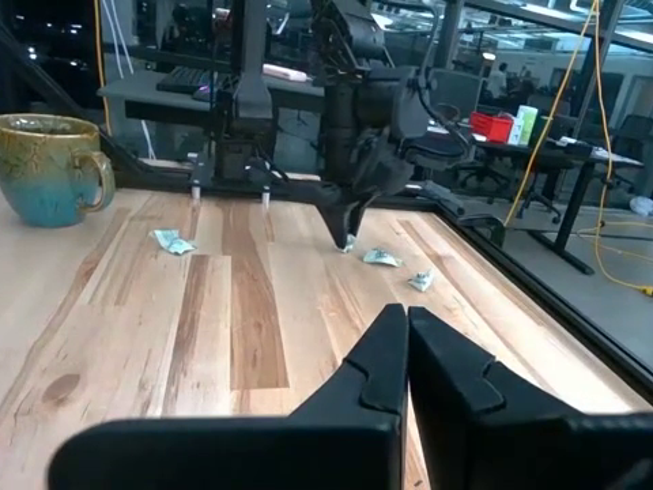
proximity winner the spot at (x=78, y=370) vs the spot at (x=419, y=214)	the spot at (x=78, y=370)
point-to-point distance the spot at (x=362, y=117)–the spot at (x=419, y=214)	341 mm
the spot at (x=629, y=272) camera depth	3061 mm
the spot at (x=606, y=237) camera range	3755 mm
